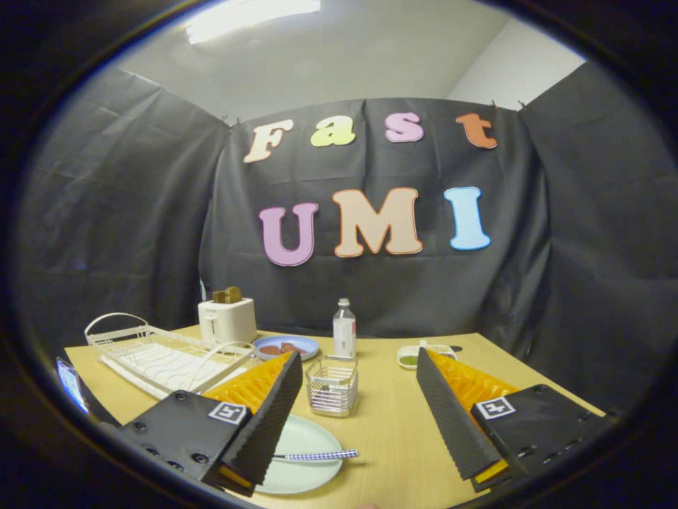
camera to the spot at (179, 278) distance pls
(Unit: cm) Round it. -> 96 centimetres.
camera to the table @ (392, 431) distance pls
(Unit: cm) Round it. -> 25 centimetres.
camera to the spot at (385, 353) distance pls
(Unit: cm) Round it. -> 59 centimetres.
camera to the spot at (174, 297) distance pls
(Unit: cm) Round it. -> 91 centimetres.
camera to the spot at (360, 432) distance pls
(Unit: cm) Round it. -> 25 centimetres.
camera to the spot at (395, 120) distance pls
(Unit: cm) Round it. -> 102 centimetres.
depth from camera for the spot at (403, 261)
(Unit: cm) Round it. -> 90 centimetres.
What's the distance from my viewpoint to the spot at (189, 139), in cm? Round it. -> 96 centimetres.
